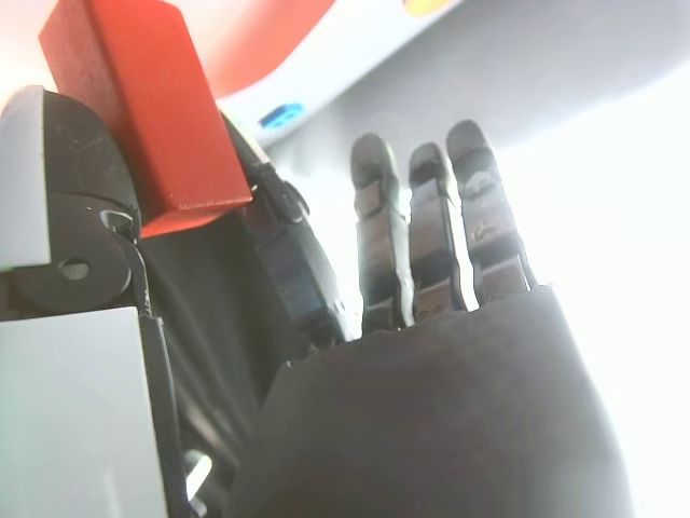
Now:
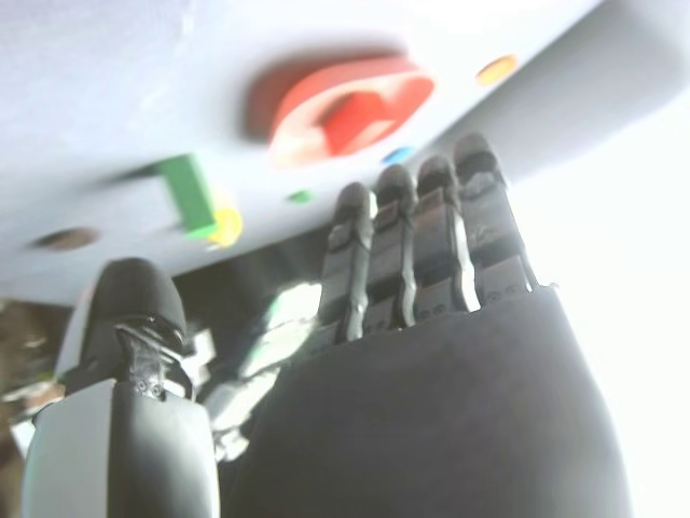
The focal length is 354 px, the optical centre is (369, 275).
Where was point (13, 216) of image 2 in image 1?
out of view
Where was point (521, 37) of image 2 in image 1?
out of view
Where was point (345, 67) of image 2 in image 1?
out of view
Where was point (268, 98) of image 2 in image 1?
out of view
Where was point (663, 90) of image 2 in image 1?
[638, 59]
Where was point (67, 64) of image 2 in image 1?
out of view
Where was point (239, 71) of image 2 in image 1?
out of view
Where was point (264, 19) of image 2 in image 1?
out of view
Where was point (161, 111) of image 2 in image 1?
out of view
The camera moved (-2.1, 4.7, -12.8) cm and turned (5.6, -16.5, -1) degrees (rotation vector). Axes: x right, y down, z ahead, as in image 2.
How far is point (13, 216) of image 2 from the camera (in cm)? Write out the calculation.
In image 1: out of view, so can't triangulate
Depth by eye ≈ 25.8 cm
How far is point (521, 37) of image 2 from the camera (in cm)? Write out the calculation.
In image 1: out of view, so can't triangulate
Depth by eye ≈ 29.6 cm
